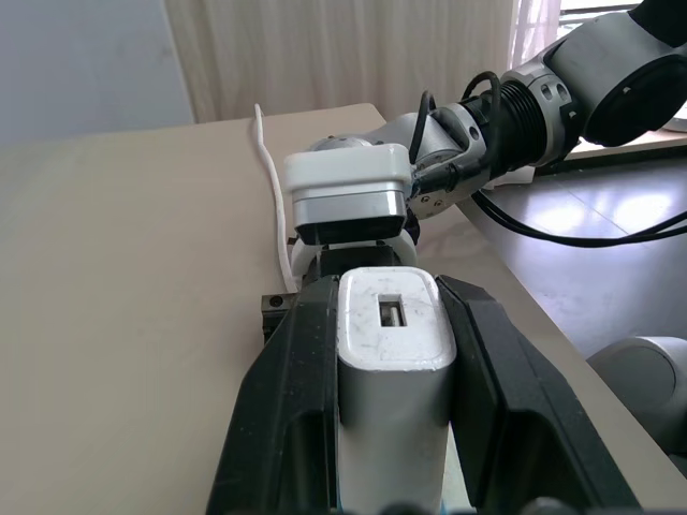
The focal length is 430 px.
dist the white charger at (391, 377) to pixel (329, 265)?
I get 11.4 cm.
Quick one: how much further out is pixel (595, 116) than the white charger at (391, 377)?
Something like 18.9 cm.
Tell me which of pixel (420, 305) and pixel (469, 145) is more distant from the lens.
Pixel (469, 145) is the farther one.
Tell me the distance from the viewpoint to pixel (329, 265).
Looks like 18.6 cm.
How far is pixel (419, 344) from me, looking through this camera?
Maybe 8.0 cm.
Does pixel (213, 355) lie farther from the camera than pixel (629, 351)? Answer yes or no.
No
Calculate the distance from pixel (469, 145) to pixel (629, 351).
approx 24.5 cm
